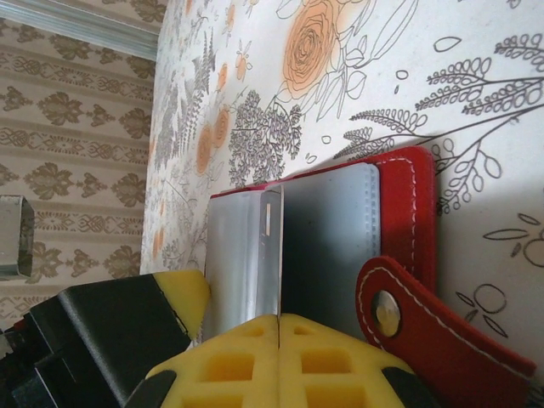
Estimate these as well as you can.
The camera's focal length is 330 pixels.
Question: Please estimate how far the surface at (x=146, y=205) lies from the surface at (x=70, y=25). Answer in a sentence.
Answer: Between the surface at (x=146, y=205) and the surface at (x=70, y=25), the distance is 39.5 centimetres.

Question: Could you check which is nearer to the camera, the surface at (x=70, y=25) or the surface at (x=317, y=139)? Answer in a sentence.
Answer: Of the surface at (x=70, y=25) and the surface at (x=317, y=139), the lower depth value goes to the surface at (x=317, y=139).

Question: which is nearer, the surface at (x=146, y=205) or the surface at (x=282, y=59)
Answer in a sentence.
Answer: Of the surface at (x=146, y=205) and the surface at (x=282, y=59), the one in front from the camera's view is the surface at (x=282, y=59).

